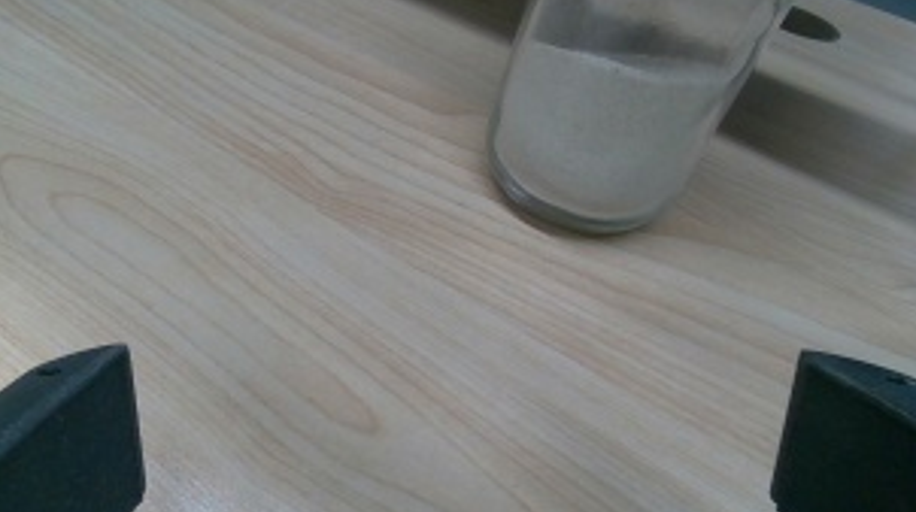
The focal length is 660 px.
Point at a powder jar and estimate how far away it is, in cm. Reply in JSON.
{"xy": [629, 92], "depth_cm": 12.1}
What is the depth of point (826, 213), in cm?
17.1
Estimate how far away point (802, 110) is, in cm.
20.9
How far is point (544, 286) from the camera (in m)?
0.134
